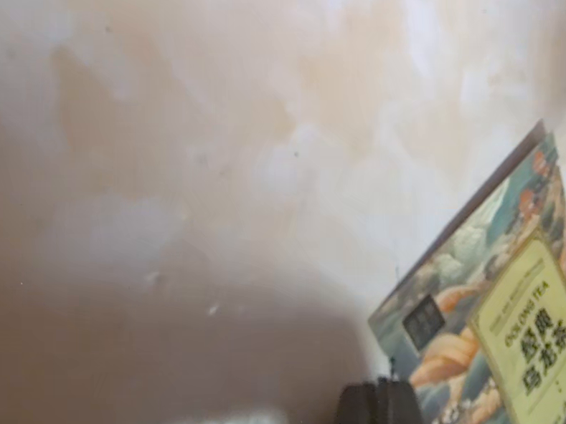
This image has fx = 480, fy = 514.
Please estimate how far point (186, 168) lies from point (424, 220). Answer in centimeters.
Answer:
~5.7 centimeters
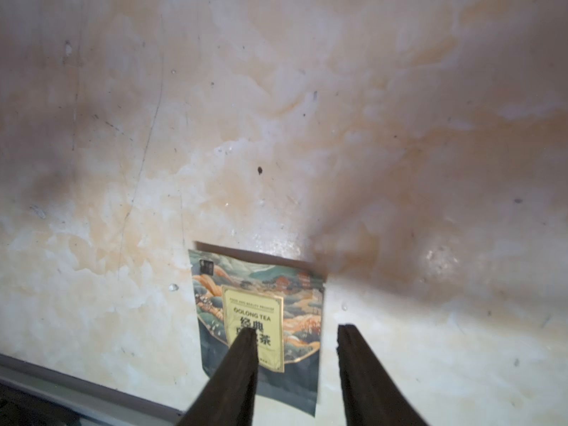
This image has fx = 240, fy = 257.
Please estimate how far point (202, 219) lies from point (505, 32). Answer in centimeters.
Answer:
~15.0 centimeters
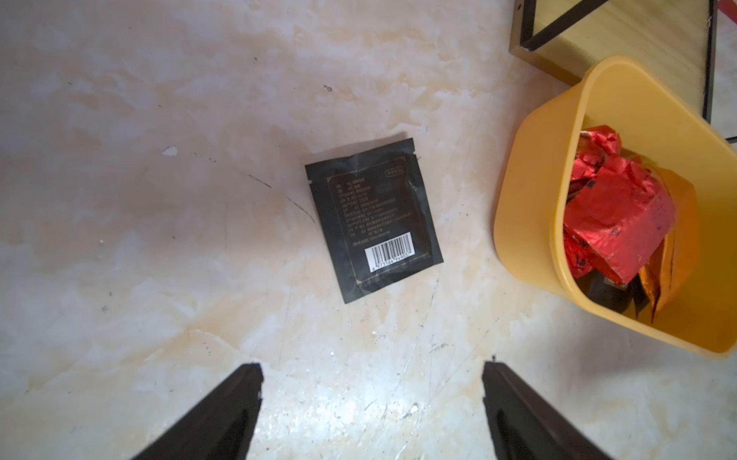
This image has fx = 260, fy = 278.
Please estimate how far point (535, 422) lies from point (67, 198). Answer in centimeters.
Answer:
~21.3 centimeters
